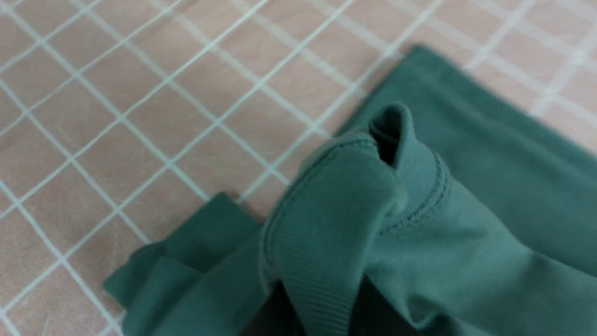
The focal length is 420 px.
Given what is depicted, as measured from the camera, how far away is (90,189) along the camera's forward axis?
259 mm

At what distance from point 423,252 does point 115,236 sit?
0.171 meters

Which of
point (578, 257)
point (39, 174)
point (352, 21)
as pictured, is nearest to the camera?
point (578, 257)

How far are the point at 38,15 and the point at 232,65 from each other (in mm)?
163

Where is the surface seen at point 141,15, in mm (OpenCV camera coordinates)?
(-124, -120, 319)

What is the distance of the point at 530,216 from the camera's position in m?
0.228

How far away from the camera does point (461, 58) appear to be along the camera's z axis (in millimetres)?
291

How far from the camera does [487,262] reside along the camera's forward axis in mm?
211

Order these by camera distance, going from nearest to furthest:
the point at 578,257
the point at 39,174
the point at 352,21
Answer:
the point at 578,257 → the point at 39,174 → the point at 352,21

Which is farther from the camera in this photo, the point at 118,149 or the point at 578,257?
the point at 118,149

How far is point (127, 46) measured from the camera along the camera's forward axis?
0.306 metres

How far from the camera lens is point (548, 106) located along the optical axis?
0.272m

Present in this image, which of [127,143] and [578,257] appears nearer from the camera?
[578,257]

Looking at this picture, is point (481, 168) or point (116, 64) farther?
point (116, 64)

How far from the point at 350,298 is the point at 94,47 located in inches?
11.71

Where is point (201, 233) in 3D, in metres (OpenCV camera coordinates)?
(-0.060, 0.032, 0.239)

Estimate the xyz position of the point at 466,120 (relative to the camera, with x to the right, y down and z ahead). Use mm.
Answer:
(97, -34, 260)

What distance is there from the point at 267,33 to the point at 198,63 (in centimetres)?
5.4

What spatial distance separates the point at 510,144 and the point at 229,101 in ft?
0.584

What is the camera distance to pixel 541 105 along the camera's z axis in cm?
27.3

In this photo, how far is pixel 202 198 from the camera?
253 mm

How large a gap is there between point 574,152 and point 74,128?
312 millimetres

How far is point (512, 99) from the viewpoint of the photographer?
0.903 feet
